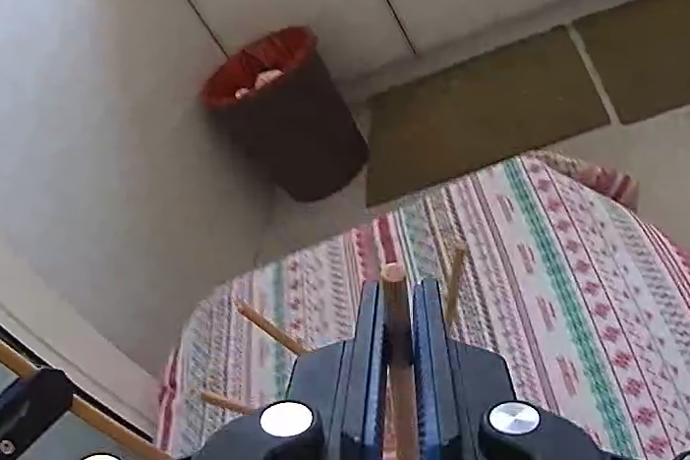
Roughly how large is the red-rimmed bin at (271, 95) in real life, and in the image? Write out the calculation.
Physical span ≈ 36.9 cm
Edge pixels: (247, 45), (323, 197)
Span in the image = √((323 - 247)² + (197 - 45)²) = 170 px
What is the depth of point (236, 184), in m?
1.241
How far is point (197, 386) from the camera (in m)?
0.647
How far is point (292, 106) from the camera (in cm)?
112.9
